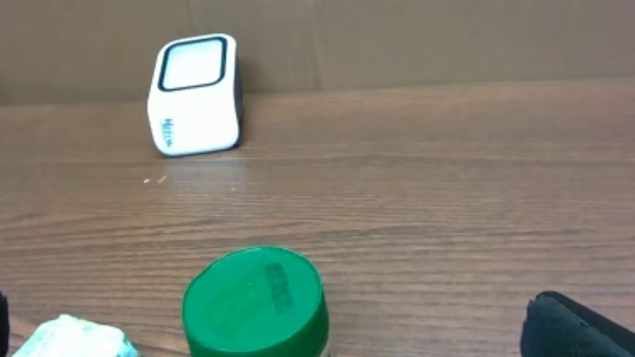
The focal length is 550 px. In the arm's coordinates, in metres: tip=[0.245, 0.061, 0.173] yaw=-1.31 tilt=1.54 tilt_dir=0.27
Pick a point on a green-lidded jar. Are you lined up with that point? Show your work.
Green-lidded jar: pixel (255, 304)
Where the gripper would land if lowered straight down: below the picture
Gap right in the picture: about -0.024 m
Gap up in the picture: about 0.110 m
Picture right, in the arm's axes = (cos(yaw), sin(yaw)) = (cos(-1.31), sin(-1.31)) = (0.258, -0.966)
Picture up, in the arm's axes = (-sin(yaw), cos(yaw)) = (0.966, 0.258)
Move = gap right * picture right + gap up * picture up = -0.024 * (0.258, -0.966) + 0.110 * (0.966, 0.258) = (0.100, 0.052) m
New position = tip + move = (0.245, 0.061) + (0.100, 0.052) = (0.345, 0.113) m
Distance to move = sqrt(0.100^2 + 0.052^2) = 0.113 m
Lined up (within 0.02 m)? 0.113 >= 0.02, so no
